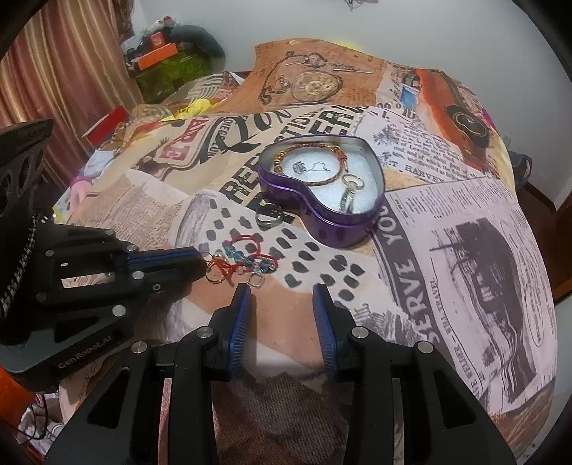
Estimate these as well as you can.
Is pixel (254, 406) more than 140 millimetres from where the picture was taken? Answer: no
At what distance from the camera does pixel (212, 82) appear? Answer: It's roughly 846 millimetres from the lens.
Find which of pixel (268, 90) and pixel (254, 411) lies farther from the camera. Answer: It's pixel (268, 90).
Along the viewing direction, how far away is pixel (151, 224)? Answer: 185 millimetres from the camera.
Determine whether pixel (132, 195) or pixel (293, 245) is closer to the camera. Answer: Closer: pixel (293, 245)
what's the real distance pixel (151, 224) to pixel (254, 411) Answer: Just about 179 millimetres.
